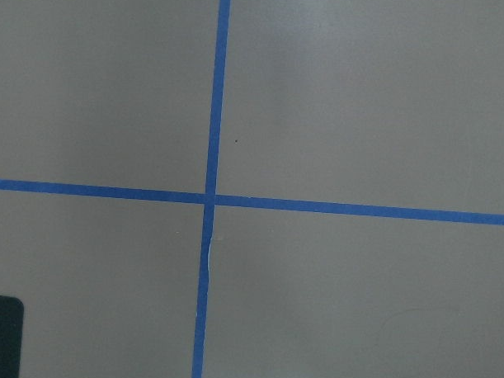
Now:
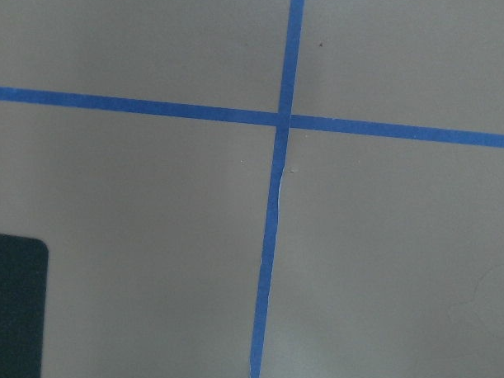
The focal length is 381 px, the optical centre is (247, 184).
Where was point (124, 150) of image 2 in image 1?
[84, 225]
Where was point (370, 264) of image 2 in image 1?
[287, 314]
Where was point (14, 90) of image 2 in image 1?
out of view
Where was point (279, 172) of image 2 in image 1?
[208, 240]
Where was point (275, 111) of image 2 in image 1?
[203, 192]
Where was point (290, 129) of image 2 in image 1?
[215, 206]
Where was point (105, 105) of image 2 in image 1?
[69, 190]
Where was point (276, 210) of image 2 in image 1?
[207, 270]
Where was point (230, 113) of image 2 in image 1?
[167, 195]
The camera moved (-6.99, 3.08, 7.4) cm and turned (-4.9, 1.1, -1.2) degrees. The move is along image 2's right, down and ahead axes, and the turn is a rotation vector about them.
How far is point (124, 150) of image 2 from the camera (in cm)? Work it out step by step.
Match in image 1: (84, 225)
Lens distortion: small
Corrected for the turn = (84, 225) rotated by (4.9, -1.1, 1.2) degrees = (76, 189)
Disparity in x = 76 - 124 = -48 px
Pixels from centre = 76 - 247 = -171 px
Depth = (focal length * move right - pixels from centre * move ahead) / disparity = (381 * (-6.99) - (-171) * 7.4) / (-48) = (-2663.19 - (-1265.4)) / (-48) = -1397.79 / (-48) = 29.1 cm
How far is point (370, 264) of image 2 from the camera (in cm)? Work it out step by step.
Match in image 1: (287, 314)
Lens distortion: small
Corrected for the turn = (287, 314) rotated by (4.9, -1.1, 1.2) degrees = (276, 279)
Disparity in x = 276 - 370 = -94 px
Pixels from centre = 276 - 247 = 29 px
Depth = (focal length * move right - pixels from centre * move ahead) / disparity = (381 * (-6.99) - 29 * 7.4) / (-94) = (-2663.19 - 214.6) / (-94) = -2877.79 / (-94) = 30.6 cm
